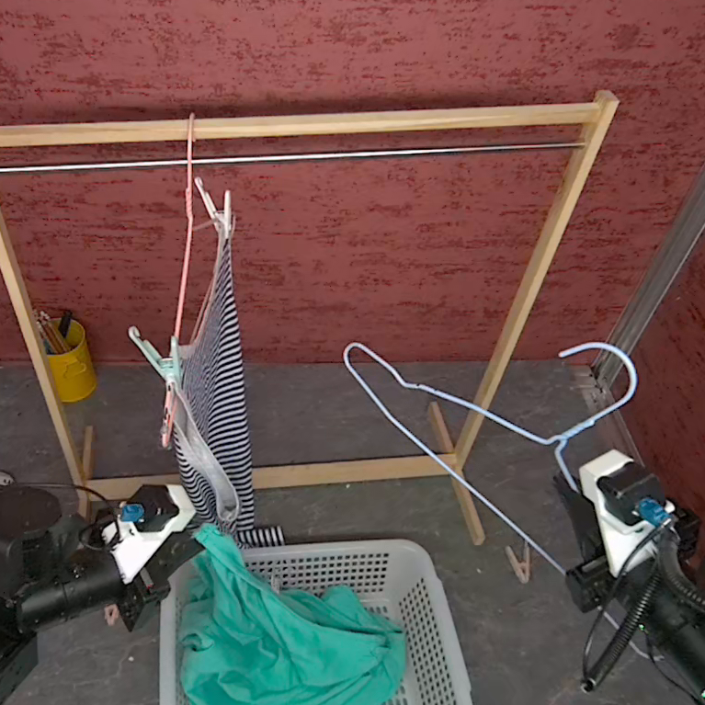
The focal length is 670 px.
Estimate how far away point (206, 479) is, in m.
0.755
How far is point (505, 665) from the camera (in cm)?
89.3
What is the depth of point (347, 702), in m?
0.818
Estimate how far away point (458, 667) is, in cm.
78.4
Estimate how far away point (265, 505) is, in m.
1.050
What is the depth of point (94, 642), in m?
0.908
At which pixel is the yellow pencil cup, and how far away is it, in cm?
(74, 380), 112.3 cm
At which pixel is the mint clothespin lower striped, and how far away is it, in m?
(170, 368), 0.607 m
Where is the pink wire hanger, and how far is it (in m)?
(167, 418), 0.595 m
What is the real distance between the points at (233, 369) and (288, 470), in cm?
21.0
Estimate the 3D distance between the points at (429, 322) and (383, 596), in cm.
51.1
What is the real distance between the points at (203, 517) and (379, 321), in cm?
55.4
